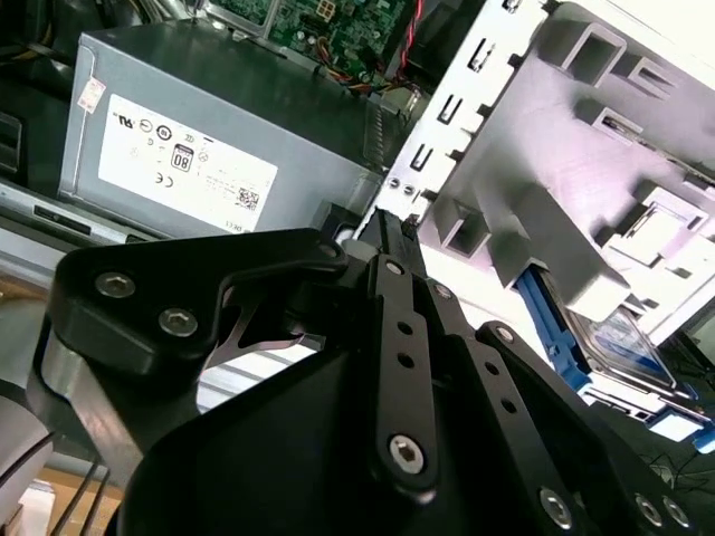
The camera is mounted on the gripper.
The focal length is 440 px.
- the spot at pixel (x=65, y=207) camera range: 210 mm
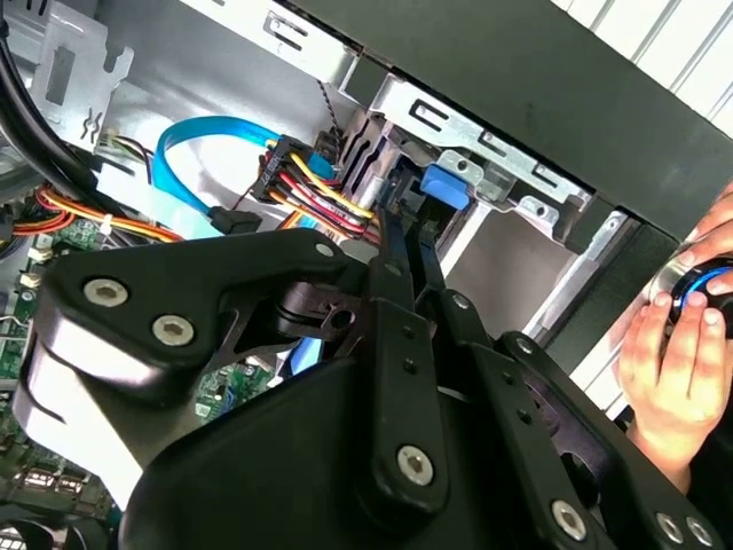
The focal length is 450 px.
- the spot at pixel (x=330, y=415) camera range: 75 mm
